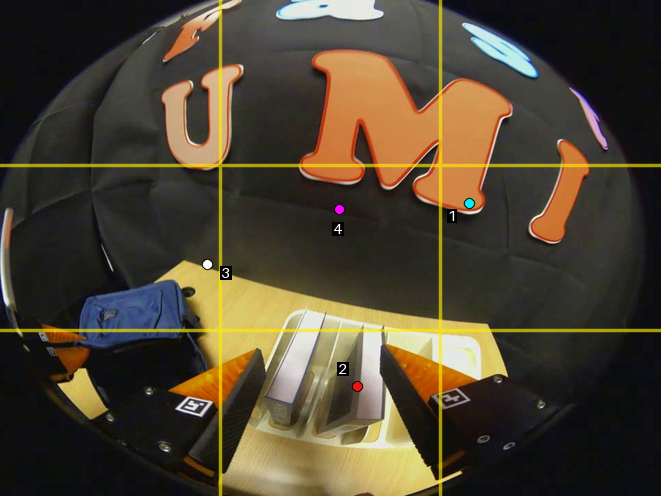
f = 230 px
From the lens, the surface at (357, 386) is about 19.9 cm away.
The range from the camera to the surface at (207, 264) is 62.4 cm.
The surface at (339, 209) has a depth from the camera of 45.7 cm.
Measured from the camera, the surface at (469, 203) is 37.8 cm away.
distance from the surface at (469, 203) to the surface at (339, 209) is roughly 27.7 cm
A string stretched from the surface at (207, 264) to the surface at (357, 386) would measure 61.0 cm.
